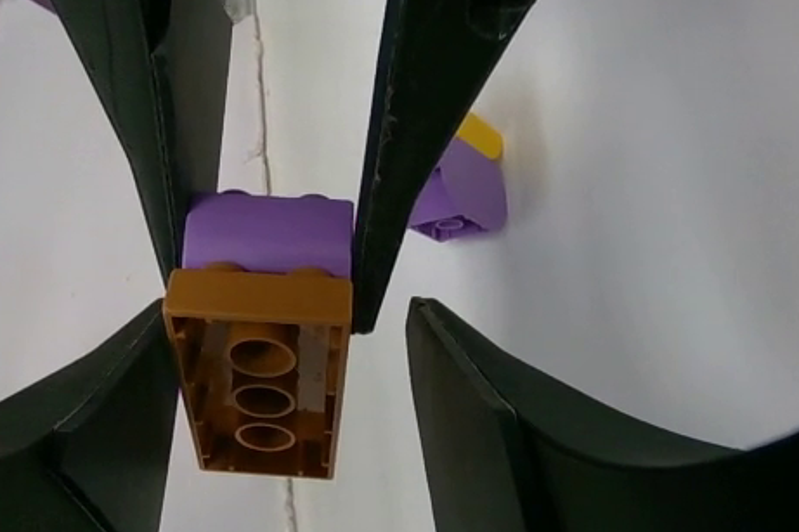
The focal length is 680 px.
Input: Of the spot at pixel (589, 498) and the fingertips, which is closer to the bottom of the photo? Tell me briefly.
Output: The spot at pixel (589, 498) is nearer the bottom of the photo than the fingertips.
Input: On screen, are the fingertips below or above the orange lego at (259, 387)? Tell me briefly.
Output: The fingertips appear above the orange lego at (259, 387) in the photo.
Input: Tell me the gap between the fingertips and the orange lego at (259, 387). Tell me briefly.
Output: About 2.2 cm from the orange lego at (259, 387).
